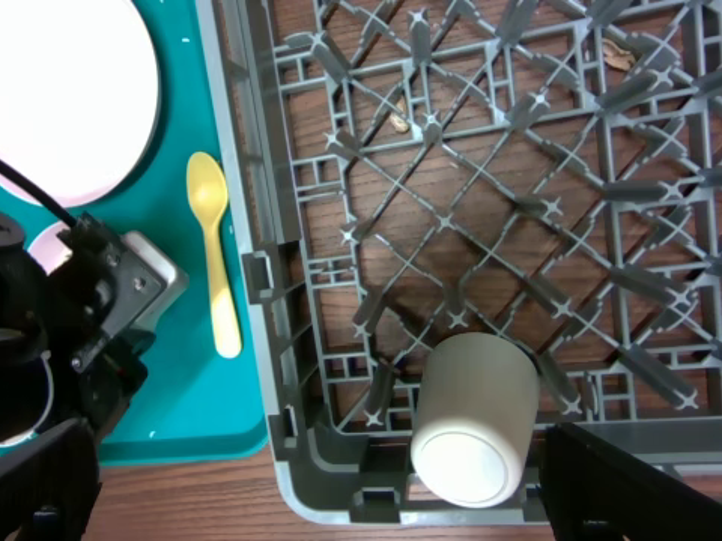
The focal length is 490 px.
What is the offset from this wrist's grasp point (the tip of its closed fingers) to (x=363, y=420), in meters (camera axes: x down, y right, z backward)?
(0.078, 0.010, -0.274)

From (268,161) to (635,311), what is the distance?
25.5 cm

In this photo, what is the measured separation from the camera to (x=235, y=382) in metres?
0.391

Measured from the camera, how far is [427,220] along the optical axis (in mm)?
343

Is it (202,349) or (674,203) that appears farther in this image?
(202,349)

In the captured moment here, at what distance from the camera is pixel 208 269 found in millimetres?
370

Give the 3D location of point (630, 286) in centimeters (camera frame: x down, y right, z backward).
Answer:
(1.0, 16.4, -31.2)

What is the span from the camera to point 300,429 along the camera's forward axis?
307 mm

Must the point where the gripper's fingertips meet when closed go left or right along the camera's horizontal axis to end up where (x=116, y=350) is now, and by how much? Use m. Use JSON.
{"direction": "left", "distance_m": 0.131}

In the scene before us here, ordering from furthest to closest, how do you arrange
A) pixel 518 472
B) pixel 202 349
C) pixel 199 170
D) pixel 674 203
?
1. pixel 202 349
2. pixel 199 170
3. pixel 674 203
4. pixel 518 472

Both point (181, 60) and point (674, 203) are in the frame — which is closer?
point (674, 203)

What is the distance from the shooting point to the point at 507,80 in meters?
0.317

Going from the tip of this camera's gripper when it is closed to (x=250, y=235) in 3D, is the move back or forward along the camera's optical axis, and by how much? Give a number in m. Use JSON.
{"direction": "forward", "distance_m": 0.172}

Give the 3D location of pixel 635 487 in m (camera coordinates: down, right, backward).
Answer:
(0.031, 0.039, -0.072)

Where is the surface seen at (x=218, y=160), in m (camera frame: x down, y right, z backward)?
(-0.084, -0.109, -0.363)

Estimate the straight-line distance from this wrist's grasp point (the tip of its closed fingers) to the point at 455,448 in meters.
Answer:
0.180

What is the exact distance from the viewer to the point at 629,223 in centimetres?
32.3

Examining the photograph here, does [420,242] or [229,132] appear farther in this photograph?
[420,242]

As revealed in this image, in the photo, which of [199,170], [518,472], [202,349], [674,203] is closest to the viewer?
[518,472]

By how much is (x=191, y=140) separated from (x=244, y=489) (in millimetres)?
291

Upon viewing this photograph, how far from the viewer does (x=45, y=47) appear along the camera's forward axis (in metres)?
0.367

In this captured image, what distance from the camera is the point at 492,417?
0.256 metres

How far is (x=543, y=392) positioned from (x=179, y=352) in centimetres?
27.9

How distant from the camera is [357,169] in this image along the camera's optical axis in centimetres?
34.5

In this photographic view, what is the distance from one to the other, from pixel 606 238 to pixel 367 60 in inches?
7.68

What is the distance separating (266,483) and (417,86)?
0.330m

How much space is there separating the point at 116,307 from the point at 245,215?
0.089 meters
